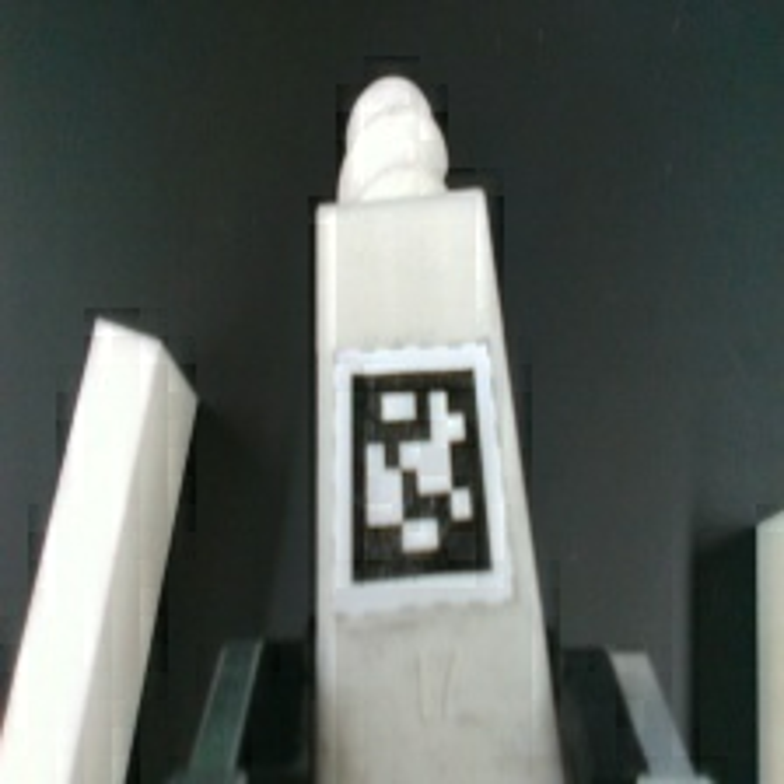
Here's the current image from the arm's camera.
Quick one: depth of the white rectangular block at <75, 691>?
13.9 cm
